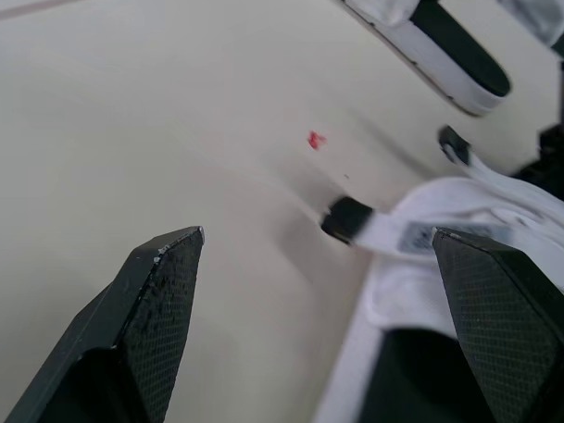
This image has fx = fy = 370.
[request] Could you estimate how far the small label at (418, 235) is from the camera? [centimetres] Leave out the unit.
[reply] 16
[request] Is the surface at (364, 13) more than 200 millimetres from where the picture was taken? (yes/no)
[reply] yes
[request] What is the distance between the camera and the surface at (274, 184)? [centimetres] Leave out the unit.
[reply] 17
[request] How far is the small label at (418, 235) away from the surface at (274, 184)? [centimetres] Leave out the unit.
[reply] 7
